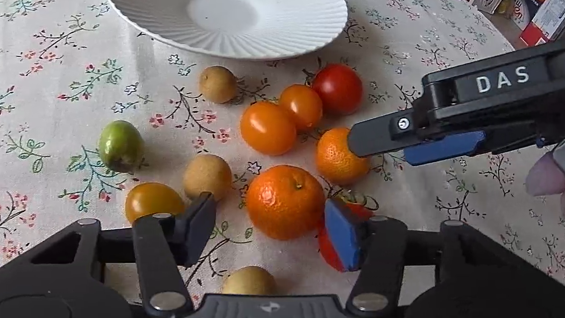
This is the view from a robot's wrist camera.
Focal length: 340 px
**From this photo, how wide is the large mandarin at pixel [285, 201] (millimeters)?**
Approximately 41 mm.

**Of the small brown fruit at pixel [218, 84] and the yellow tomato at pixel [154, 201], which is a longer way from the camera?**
I think the small brown fruit.

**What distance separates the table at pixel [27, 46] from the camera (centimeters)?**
Somewhere near 22.7 cm.

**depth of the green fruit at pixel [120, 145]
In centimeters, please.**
I'd estimate 17.1 cm.

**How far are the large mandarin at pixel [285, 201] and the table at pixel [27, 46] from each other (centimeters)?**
It comes to 23.9 cm.

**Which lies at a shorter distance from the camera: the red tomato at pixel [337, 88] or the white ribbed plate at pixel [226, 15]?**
Going with the red tomato.

